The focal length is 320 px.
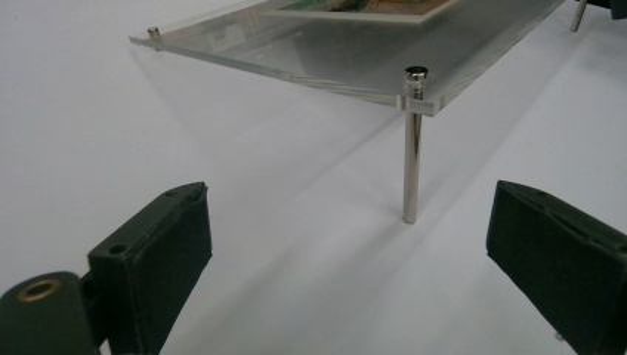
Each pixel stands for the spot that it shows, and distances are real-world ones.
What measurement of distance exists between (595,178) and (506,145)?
0.144 feet

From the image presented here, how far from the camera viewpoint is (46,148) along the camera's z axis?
0.186 meters

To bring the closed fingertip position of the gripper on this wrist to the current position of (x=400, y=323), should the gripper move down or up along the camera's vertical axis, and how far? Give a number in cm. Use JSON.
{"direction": "down", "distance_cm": 4.6}

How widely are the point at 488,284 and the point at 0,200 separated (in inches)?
8.99

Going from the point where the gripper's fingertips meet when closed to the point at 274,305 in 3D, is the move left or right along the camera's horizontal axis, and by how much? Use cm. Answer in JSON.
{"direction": "left", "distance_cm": 2.5}

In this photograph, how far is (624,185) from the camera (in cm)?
16.2

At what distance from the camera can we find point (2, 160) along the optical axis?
0.580ft

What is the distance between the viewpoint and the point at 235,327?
0.385 feet

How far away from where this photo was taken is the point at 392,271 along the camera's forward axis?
132 mm

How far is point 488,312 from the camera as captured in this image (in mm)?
121

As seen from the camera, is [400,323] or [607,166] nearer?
[400,323]

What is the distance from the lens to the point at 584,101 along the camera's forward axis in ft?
0.704

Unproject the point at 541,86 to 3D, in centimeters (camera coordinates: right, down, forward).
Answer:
(16.3, -6.5, 22.8)

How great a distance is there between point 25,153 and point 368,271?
0.200 metres

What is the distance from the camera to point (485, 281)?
0.129 m

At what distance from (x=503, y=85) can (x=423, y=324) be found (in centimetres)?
19.1

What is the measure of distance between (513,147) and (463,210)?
6.3cm

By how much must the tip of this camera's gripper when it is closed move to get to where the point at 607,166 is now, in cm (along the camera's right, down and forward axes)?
(14.9, -1.4, 5.8)

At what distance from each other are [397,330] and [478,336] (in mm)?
29

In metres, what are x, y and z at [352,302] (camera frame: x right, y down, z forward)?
(0.015, 0.048, 0.124)

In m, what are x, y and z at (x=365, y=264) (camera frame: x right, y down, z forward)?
(0.022, 0.036, 0.135)

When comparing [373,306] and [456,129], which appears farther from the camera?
[456,129]

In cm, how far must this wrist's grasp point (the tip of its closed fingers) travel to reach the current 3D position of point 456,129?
11.9

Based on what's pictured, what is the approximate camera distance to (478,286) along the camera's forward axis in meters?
0.128
